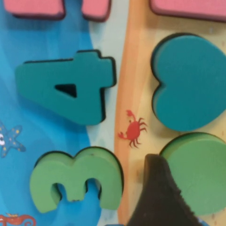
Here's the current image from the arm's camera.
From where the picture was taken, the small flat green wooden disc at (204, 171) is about 11.6 centimeters away.
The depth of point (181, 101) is 11.1 centimeters.
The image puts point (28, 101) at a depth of 11.8 centimeters.
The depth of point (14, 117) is 11.9 centimeters.
